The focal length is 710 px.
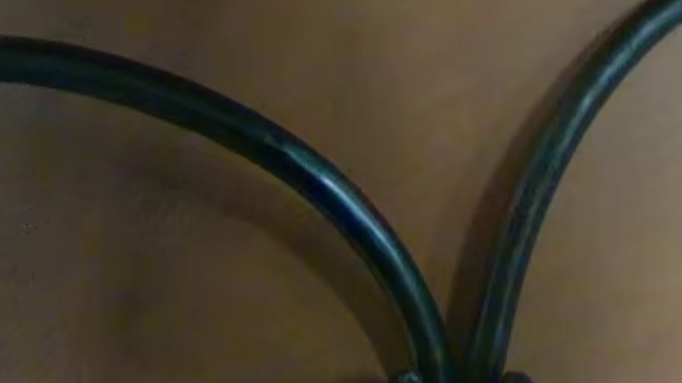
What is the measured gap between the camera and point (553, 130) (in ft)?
0.314

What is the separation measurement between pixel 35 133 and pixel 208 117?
35 millimetres

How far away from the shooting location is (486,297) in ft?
0.316

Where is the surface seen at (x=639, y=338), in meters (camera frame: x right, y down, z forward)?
(0.042, 0.021, 0.095)

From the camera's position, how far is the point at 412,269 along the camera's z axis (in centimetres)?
9.8

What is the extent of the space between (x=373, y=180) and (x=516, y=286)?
2.7cm

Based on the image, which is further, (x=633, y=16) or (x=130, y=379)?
(x=130, y=379)

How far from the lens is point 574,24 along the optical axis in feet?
0.326

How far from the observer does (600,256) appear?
0.097 meters

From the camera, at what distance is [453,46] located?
0.105 m

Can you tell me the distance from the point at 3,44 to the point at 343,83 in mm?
47

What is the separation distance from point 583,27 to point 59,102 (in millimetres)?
83

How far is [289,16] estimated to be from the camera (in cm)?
11.3

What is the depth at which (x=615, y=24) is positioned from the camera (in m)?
0.097

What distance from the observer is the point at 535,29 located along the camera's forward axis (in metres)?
0.101

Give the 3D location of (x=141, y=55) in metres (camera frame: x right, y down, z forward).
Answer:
(-0.031, -0.022, 0.120)

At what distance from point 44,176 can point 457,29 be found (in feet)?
0.229

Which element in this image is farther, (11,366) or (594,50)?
(11,366)

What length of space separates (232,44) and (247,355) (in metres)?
0.048

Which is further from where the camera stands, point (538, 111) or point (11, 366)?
point (11, 366)

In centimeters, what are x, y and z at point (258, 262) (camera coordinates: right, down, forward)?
(-1.2, 1.1, 11.0)
